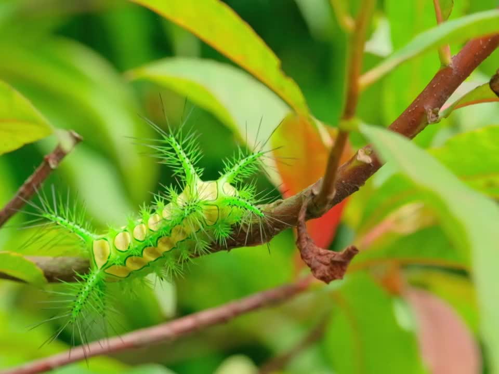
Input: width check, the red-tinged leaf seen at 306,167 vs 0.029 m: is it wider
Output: no
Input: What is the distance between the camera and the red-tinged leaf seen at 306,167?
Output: about 0.168 m
